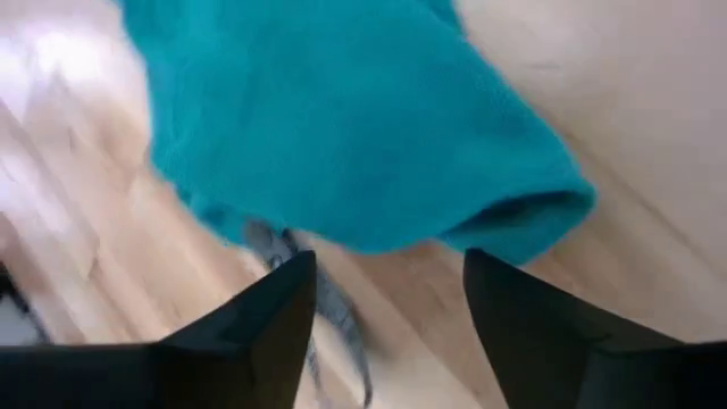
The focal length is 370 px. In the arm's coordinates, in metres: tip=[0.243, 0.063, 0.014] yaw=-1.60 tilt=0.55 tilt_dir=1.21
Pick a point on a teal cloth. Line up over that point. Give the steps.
Teal cloth: at (344, 130)
Where the gripper would land: (424, 249)
Error right in the picture ≈ -0.024 m
Error up in the picture ≈ 0.041 m
Picture right, in the arm's axes = (cos(yaw), sin(yaw)) = (cos(-1.60), sin(-1.60)) = (-0.029, -1.000)
Picture up, in the arm's axes = (-sin(yaw), cos(yaw)) = (1.000, -0.029)
Move = error right · picture right + error up · picture up = -0.024 · (-0.029, -1.000) + 0.041 · (1.000, -0.029) = (0.042, 0.023) m
Goal = tip + move = (0.243, 0.063) + (0.042, 0.023) = (0.285, 0.086) m
Distance to move = √(0.042² + 0.023²) = 0.048 m
Lined up already (within 0.02 m)? 0.048 ≥ 0.02, so no
